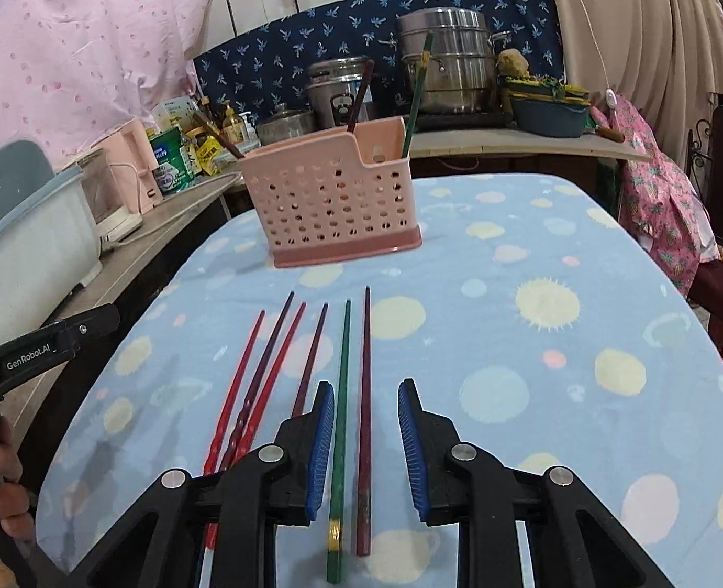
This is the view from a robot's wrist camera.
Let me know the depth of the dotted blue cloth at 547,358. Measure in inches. The dotted blue cloth at 547,358 sits about 8.2 inches away.
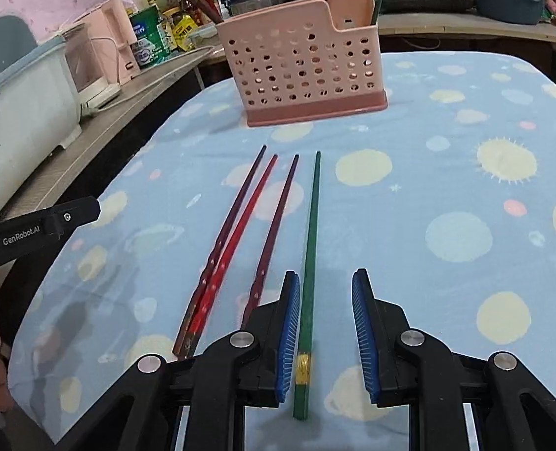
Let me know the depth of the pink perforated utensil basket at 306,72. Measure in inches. The pink perforated utensil basket at 306,72 sits about 12.6 inches away.
